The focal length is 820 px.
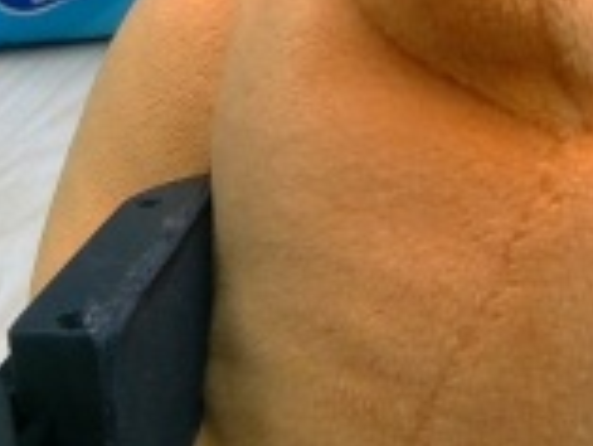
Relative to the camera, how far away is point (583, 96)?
70mm

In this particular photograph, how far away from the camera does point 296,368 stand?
0.259ft

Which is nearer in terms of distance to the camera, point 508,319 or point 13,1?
point 508,319

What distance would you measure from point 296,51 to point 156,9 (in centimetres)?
2.6

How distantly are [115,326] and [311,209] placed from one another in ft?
0.068

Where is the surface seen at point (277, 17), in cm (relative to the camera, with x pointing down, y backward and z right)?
(-2.1, -8.2, -0.2)

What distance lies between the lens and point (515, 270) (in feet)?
0.235

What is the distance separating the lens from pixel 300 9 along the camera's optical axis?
0.080 metres

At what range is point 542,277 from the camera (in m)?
0.071

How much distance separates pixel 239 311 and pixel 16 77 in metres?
0.228

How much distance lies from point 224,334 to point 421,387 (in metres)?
0.022

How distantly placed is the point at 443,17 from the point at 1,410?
48 millimetres

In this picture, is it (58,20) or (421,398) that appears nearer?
(421,398)

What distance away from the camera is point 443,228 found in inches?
2.88

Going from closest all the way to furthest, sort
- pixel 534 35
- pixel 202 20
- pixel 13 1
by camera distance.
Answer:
pixel 534 35 < pixel 202 20 < pixel 13 1

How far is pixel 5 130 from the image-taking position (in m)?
0.265

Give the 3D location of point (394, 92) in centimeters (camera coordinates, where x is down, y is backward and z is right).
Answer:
(-1.2, -7.5, 0.9)

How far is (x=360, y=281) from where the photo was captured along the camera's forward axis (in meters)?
0.076

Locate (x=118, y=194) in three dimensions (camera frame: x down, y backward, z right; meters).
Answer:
(-0.003, -0.100, -0.020)

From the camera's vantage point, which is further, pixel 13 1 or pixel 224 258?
pixel 13 1

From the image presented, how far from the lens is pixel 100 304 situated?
71 mm

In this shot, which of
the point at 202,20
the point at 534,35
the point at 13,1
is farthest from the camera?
the point at 13,1

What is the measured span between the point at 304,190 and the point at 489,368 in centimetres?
2.4
